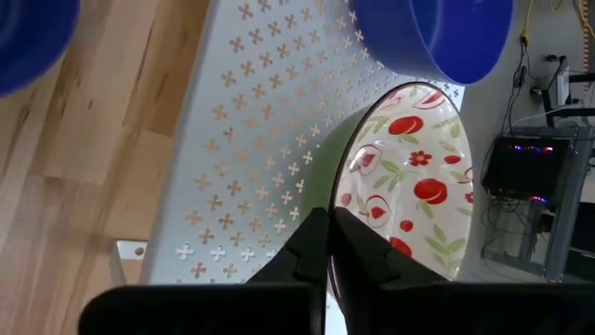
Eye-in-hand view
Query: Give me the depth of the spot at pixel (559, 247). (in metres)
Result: 2.40 metres
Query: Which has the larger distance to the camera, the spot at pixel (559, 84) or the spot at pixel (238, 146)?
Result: the spot at pixel (559, 84)
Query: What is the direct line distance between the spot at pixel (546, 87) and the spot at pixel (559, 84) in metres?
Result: 0.11 metres
